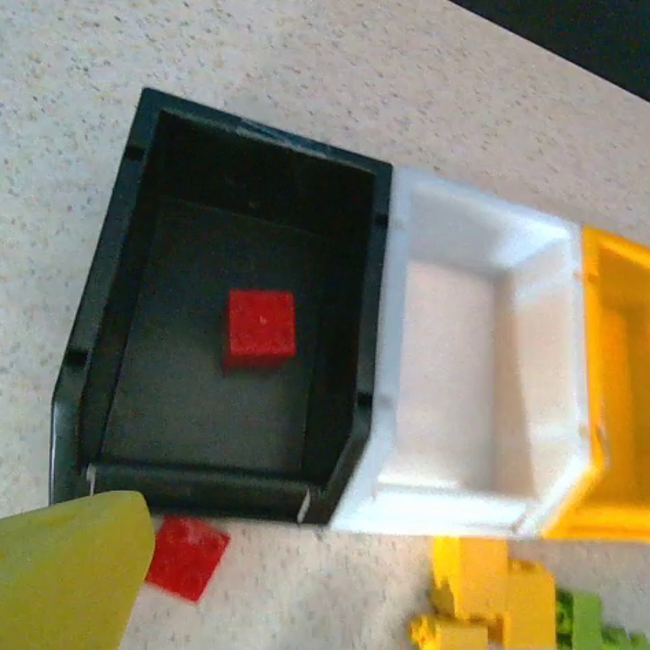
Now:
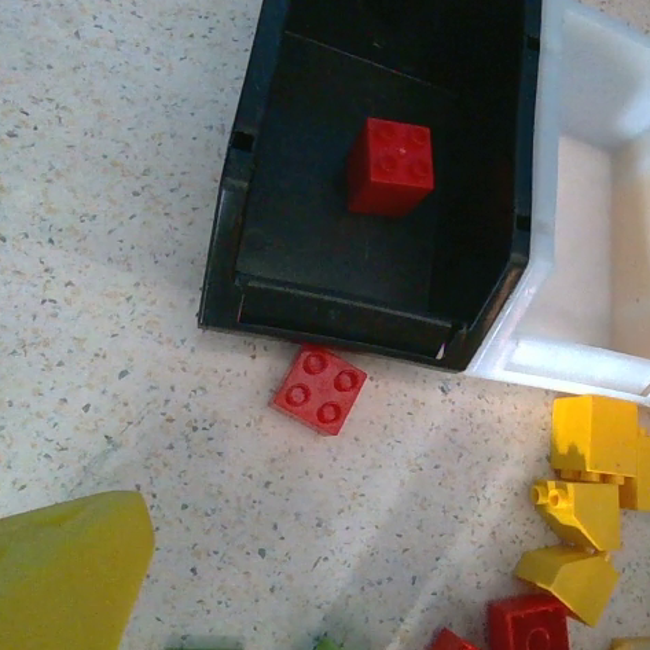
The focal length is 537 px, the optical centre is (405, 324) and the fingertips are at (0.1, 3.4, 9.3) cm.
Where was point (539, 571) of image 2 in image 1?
out of view
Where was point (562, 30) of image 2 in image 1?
[413, 202]
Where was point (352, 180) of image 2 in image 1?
[223, 341]
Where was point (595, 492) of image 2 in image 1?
[462, 634]
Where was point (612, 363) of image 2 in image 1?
[480, 503]
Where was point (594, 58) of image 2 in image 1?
[452, 215]
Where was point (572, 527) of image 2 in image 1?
out of view
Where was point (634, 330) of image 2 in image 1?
[509, 462]
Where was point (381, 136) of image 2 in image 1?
[241, 308]
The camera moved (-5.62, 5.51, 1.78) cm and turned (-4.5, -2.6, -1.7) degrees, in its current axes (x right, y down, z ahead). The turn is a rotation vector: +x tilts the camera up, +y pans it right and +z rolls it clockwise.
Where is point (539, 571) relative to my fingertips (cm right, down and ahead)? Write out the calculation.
Same point in image 1: out of view, so can't triangulate
Estimated depth ~ 25.8 cm
Right of the camera = (x - centre x) * depth / focal length = (539 - 405) * 25.8 / 537 = 6.4 cm
Down from the camera = (y - centre y) * depth / focal length = (571 - 324) * 25.8 / 537 = 11.9 cm
Offset = (right, down, depth) - fingertips = (6.4, 11.9, 25.8) - (0.1, 3.4, 9.3) = (6.3, 8.5, 16.5) cm
If I closed now, would that point be between the fingertips? no
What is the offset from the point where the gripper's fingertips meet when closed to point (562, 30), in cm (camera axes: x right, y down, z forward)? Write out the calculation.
Same point in image 1: (413, 202)
Lens distortion: small
With the camera's turn undone = (413, 202) rotated by (4.5, 2.6, 1.7) degrees = (442, 157)
Shift in y = 157 - 30 = 127 px
Pixels from centre = 157 - 324 = -167 px
Depth = (focal length * move down - pixels from centre * move ahead) / shift = (537 * 5.51 - (-167) * 1.78) / 127 = (2958.87 - (-297.26)) / 127 = 3256.13 / 127 = 25.6 cm
Right of the camera ~ 7.6 cm
Down from the camera ~ -14.1 cm
Offset = (right, down, depth) - fingertips = (7.6, -14.1, 25.6) - (0.1, 3.4, 9.3) = (7.5, -17.5, 16.3) cm
If I closed now, would that point be between the fingertips? no
